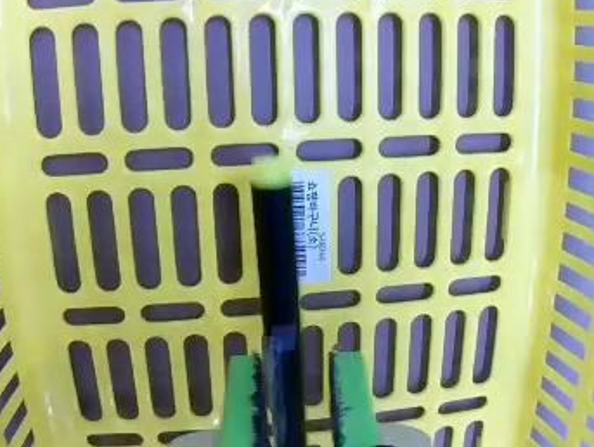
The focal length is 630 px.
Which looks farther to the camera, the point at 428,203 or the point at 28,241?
the point at 428,203

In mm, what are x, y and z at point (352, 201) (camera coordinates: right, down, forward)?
(19, -7, 212)

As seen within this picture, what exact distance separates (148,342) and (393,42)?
132mm

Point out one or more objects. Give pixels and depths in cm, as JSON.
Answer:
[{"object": "black pen", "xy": [277, 250], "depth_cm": 16.1}, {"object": "basket floor", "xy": [418, 130], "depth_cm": 20.5}]

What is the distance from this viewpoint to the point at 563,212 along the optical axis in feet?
0.693

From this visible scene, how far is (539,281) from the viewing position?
228 millimetres

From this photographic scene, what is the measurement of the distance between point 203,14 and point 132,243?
3.04 inches

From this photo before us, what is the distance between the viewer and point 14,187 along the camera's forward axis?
7.35 inches

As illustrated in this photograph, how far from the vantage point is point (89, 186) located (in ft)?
0.633

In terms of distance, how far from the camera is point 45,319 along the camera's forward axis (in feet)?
0.665

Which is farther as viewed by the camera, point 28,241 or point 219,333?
point 219,333

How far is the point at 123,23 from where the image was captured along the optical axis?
181mm

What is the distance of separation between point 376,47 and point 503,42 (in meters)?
0.048

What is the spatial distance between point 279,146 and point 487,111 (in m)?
0.073

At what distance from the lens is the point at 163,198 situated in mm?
198

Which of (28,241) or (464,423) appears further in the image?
(464,423)

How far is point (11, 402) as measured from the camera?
0.187 metres

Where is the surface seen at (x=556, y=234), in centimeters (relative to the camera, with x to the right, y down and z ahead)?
(9.5, 0.5, 21.7)
